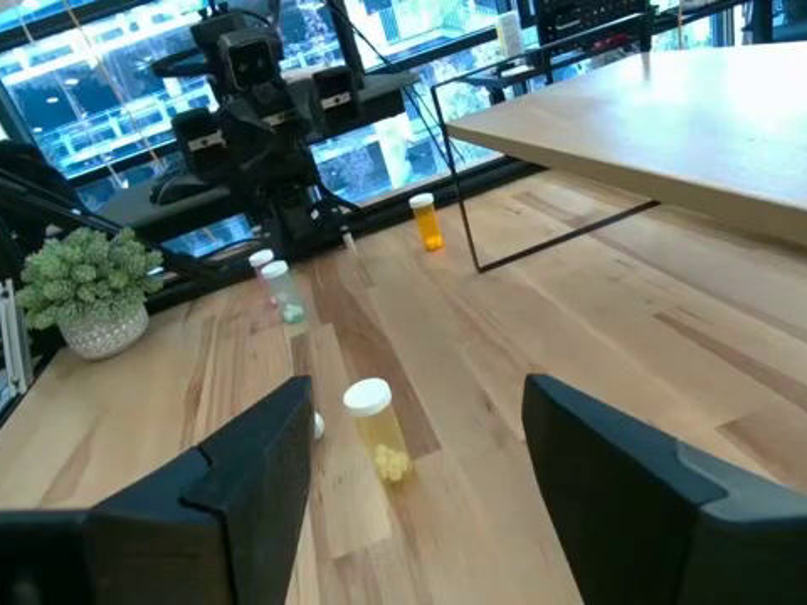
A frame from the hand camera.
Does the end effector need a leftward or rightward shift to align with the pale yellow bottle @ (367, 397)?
Left.
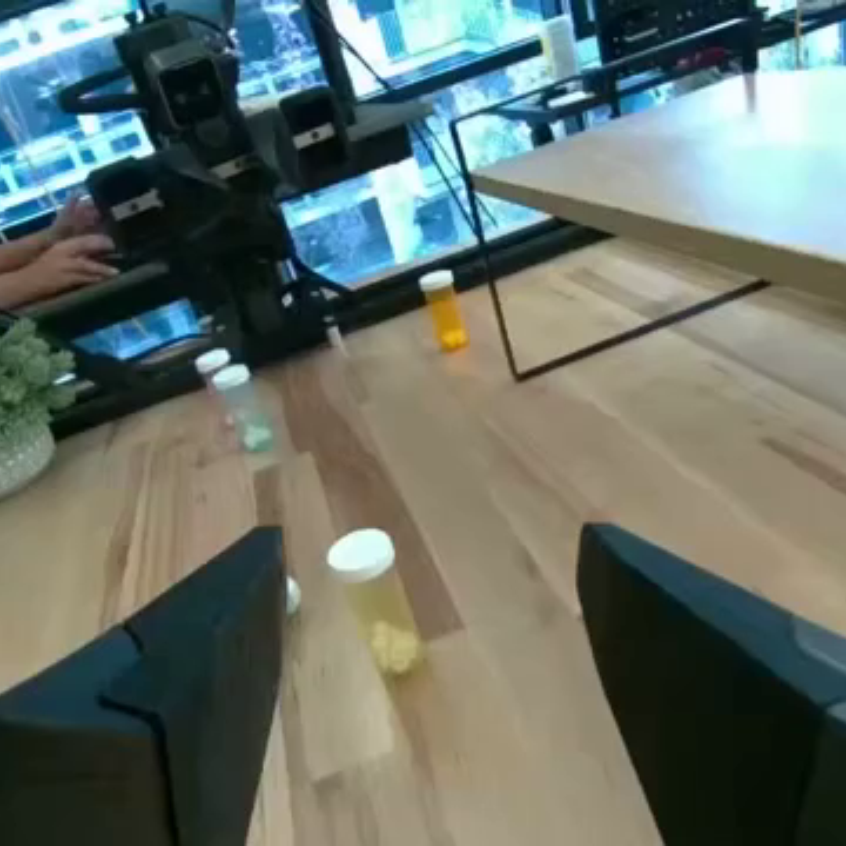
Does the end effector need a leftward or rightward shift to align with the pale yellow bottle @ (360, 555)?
Left.
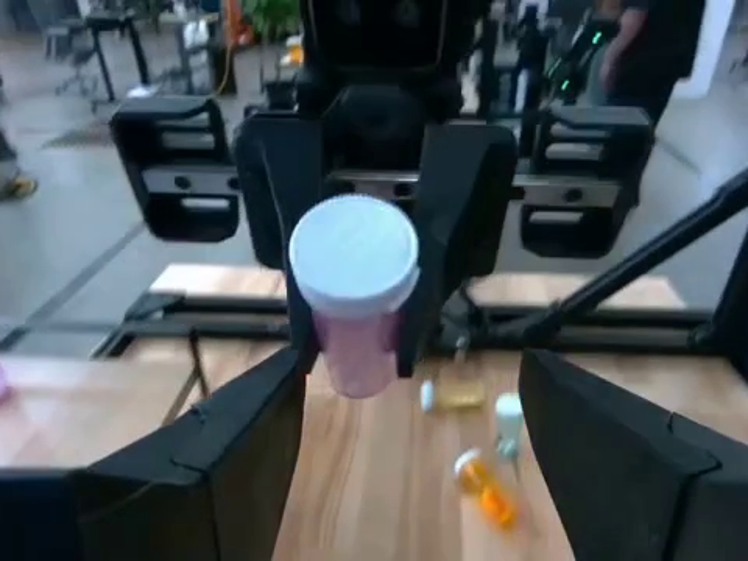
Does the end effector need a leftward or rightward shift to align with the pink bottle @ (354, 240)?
Left.
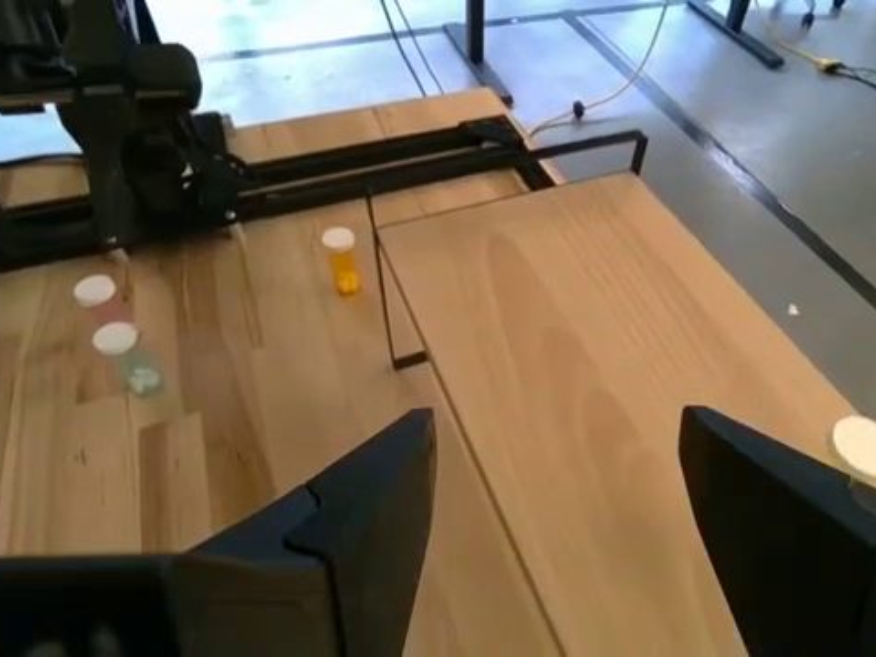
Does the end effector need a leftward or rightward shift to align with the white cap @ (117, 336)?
Left.
